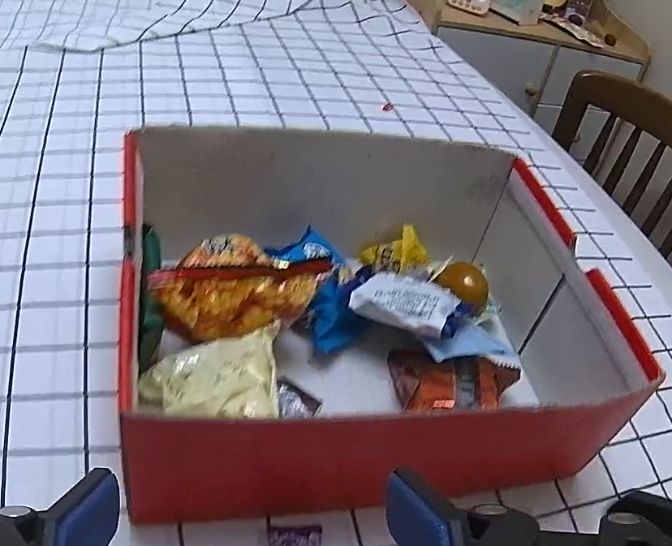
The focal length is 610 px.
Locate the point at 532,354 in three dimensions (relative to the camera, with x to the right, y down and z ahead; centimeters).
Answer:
(14.2, 5.6, 41.9)

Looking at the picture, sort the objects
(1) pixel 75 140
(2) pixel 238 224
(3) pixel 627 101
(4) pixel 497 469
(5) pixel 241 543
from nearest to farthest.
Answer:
1. (5) pixel 241 543
2. (4) pixel 497 469
3. (2) pixel 238 224
4. (1) pixel 75 140
5. (3) pixel 627 101

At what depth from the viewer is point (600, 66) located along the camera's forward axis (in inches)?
44.95

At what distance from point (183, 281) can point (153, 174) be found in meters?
0.10

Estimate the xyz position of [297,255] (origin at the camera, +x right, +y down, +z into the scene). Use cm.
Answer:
(-2.4, -1.1, 38.3)

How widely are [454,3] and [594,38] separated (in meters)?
0.36

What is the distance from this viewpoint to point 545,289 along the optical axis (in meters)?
0.40

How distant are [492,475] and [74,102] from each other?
52.9cm

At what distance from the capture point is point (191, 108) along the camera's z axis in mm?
607

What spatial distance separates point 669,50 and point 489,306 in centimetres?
106.2

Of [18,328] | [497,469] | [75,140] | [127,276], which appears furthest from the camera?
[75,140]

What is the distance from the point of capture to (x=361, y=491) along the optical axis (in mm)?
297

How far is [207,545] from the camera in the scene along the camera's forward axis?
28.4 cm

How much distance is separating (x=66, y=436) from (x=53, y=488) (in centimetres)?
3.4

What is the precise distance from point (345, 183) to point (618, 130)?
0.87 m

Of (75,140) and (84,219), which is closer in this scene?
(84,219)

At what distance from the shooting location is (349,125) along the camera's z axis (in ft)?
2.11

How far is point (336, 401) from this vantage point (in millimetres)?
370

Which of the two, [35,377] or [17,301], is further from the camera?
[17,301]

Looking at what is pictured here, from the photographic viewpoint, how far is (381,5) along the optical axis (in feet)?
3.08

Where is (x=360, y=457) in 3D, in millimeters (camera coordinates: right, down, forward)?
(12, 82, 263)

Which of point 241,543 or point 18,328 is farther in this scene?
point 18,328

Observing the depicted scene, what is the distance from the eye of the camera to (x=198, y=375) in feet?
1.02
